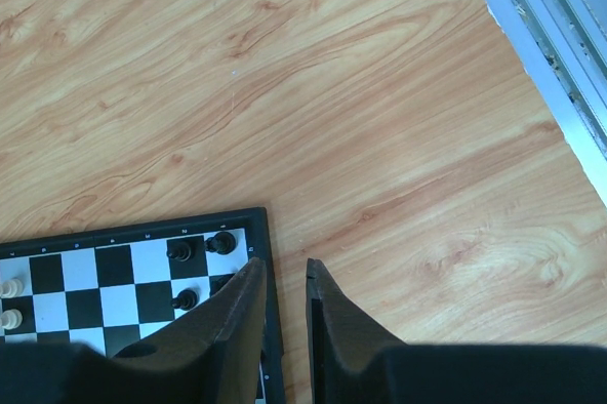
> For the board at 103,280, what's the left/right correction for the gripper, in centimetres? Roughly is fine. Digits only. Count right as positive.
-15
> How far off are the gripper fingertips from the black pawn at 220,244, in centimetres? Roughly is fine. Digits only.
18
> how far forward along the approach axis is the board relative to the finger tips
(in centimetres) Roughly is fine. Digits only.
10
